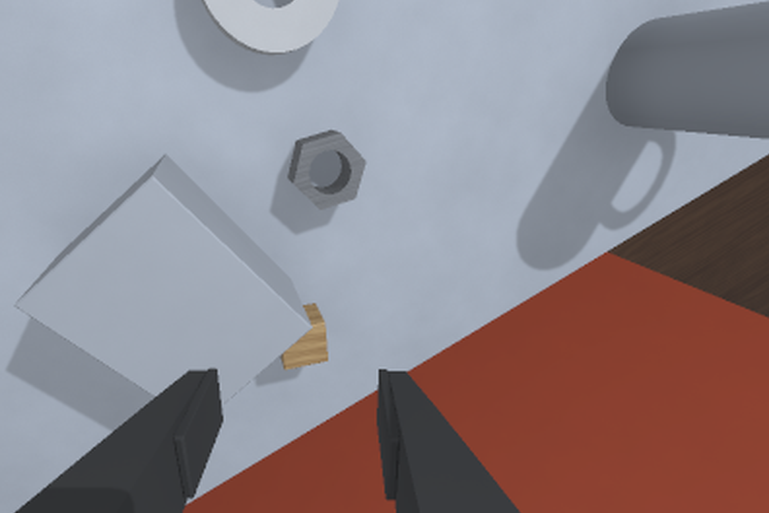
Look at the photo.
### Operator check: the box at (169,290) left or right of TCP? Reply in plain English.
Left.

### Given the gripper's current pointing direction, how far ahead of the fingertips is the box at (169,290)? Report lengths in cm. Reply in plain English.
9.5 centimetres from the fingertips.

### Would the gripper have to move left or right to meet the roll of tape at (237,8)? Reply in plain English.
Easy: left.

